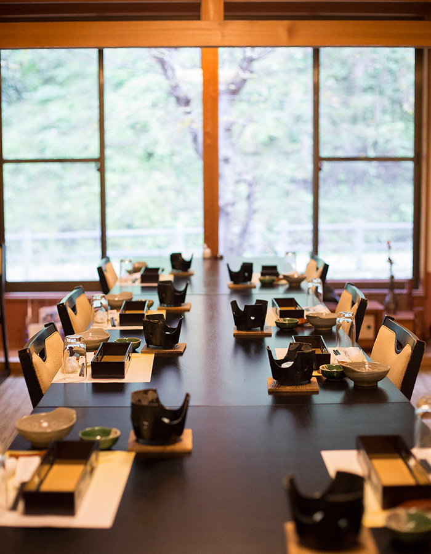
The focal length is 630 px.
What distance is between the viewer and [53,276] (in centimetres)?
568

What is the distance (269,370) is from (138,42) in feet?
11.3

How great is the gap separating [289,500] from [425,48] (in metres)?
5.07

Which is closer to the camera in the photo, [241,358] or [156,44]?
[241,358]

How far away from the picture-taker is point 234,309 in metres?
2.68

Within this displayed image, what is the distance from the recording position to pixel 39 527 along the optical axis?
119 cm

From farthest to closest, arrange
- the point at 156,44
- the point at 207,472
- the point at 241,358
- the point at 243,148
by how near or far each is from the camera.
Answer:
the point at 243,148 > the point at 156,44 > the point at 241,358 > the point at 207,472

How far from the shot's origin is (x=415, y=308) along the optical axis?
544cm

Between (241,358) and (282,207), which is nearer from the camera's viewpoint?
(241,358)

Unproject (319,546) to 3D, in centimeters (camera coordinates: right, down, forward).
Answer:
(18, 46, 109)

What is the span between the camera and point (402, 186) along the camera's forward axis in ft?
18.3

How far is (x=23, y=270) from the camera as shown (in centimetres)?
568

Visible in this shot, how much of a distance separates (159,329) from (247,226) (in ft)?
11.3

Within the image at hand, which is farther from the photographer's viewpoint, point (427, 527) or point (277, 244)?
point (277, 244)

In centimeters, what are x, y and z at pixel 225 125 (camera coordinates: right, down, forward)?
(8, -134, 558)

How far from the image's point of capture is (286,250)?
18.7 feet

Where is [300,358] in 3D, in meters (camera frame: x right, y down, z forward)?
(0.26, 0.25, 1.94)

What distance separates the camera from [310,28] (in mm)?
4777

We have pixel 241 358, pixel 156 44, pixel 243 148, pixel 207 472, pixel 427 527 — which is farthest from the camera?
pixel 243 148

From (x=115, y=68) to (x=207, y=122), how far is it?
926 mm

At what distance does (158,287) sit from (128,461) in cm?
177

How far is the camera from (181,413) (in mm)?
1545

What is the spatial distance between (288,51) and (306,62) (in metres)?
0.19
